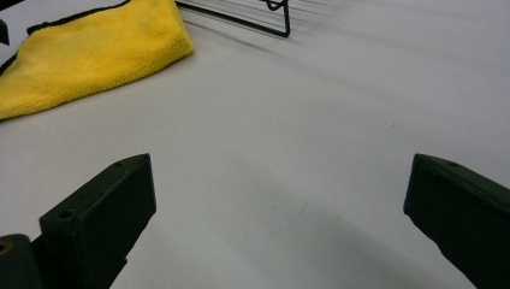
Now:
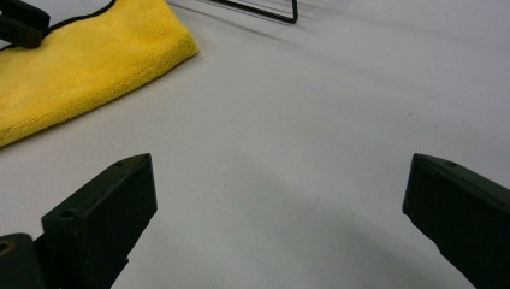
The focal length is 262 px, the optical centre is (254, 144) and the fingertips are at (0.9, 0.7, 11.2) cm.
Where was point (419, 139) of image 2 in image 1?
[400, 148]
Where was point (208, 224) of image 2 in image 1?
[201, 227]
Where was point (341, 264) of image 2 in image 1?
[325, 266]
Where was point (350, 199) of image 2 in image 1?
[335, 204]
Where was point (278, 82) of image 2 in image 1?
[270, 92]
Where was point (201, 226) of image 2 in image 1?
[194, 230]
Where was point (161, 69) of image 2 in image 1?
[155, 65]
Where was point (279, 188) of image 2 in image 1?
[269, 193]
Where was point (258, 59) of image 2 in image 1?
[251, 70]
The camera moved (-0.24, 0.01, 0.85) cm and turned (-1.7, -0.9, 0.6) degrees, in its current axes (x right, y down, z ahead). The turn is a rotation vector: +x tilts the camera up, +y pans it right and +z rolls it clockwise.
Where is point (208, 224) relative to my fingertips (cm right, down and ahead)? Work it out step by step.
Same point in image 1: (201, 227)
Lens distortion: small
Without the rotation = (201, 227) rotated by (1.7, 0.9, -0.6) degrees = (207, 219)
Parallax in y = 219 - 224 = -5 px, too small to triangulate
Estimated depth ~ 14.2 cm
Right of the camera = (x - centre x) * depth / focal length = (208 - 254) * 14.2 / 262 = -2.5 cm
Down from the camera = (y - centre y) * depth / focal length = (224 - 144) * 14.2 / 262 = 4.3 cm
From the fingertips = (right, down, depth) - fingertips = (-2.5, 4.3, 14.2) - (0.9, 0.7, 11.2) = (-3.4, 3.6, 3.0) cm
Would closing now pinch that exact spot? no
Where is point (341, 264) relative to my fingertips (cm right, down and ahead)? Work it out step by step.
Same point in image 1: (325, 266)
Lens distortion: small
Without the rotation = (325, 266) rotated by (1.7, 0.9, -0.6) degrees = (330, 256)
Parallax in x = 330 - 341 = -11 px
Pixels from centre = 330 - 254 = 76 px
Depth = (focal length * move right - pixels from centre * move ahead) / parallax = (262 * (-0.24) - 76 * 0.85) / (-11) = (-62.88 - 64.6) / (-11) = -127.48 / (-11) = 11.6 cm
Right of the camera = (x - centre x) * depth / focal length = (341 - 254) * 11.6 / 262 = 3.9 cm
Down from the camera = (y - centre y) * depth / focal length = (264 - 144) * 11.6 / 262 = 5.3 cm
From the fingertips = (right, down, depth) - fingertips = (3.9, 5.3, 11.6) - (0.9, 0.7, 11.2) = (3.0, 4.6, 0.4) cm
Would closing now pinch that exact spot? no
